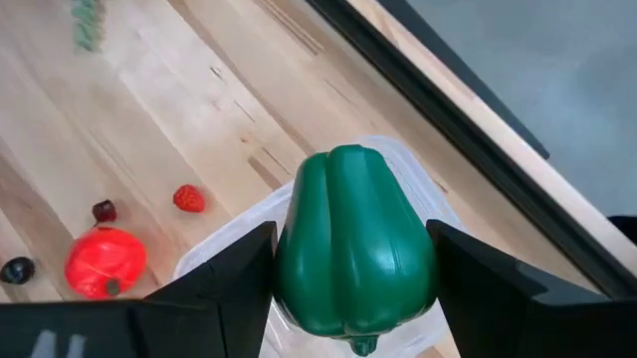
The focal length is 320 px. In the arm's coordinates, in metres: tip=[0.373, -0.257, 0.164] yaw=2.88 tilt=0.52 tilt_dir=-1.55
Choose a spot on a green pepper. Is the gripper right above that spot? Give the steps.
Green pepper: pixel (354, 274)
Spot straight below the gripper: (356, 234)
Error right in the picture ≈ 0.002 m
Error up in the picture ≈ -0.009 m
Picture right, in the arm's axes = (cos(yaw), sin(yaw)) = (cos(2.88), sin(2.88)) = (-0.966, 0.259)
Picture up, in the arm's axes = (-sin(yaw), cos(yaw)) = (-0.259, -0.966)
Move = error right × picture right + error up × picture up = 0.002 × (-0.966, 0.259) + (-0.009) × (-0.259, -0.966) = (0.000, 0.009) m
Target = tip + move = (0.373, -0.257) + (0.000, 0.009) = (0.373, -0.248) m
Length of the move = √(0.000² + 0.009²) = 0.009 m
Lined up (within 0.02 m)? 0.009 < 0.02, so yes
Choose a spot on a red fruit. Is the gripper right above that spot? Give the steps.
Red fruit: pixel (189, 200)
Spot straight below the gripper: (356, 234)
Error right in the picture ≈ -0.154 m
Error up in the picture ≈ 0.023 m
Picture right, in the arm's axes = (cos(yaw), sin(yaw)) = (cos(2.88), sin(2.88)) = (-0.966, 0.259)
Picture up, in the arm's axes = (-sin(yaw), cos(yaw)) = (-0.259, -0.966)
Move = error right × picture right + error up × picture up = -0.154 × (-0.966, 0.259) + 0.023 × (-0.259, -0.966) = (0.143, -0.062) m
Target = tip + move = (0.373, -0.257) + (0.143, -0.062) = (0.516, -0.319) m
Length of the move = √(0.143² + (-0.062)²) = 0.156 m
Lined up (within 0.02 m)? 0.156 ≥ 0.02, so no
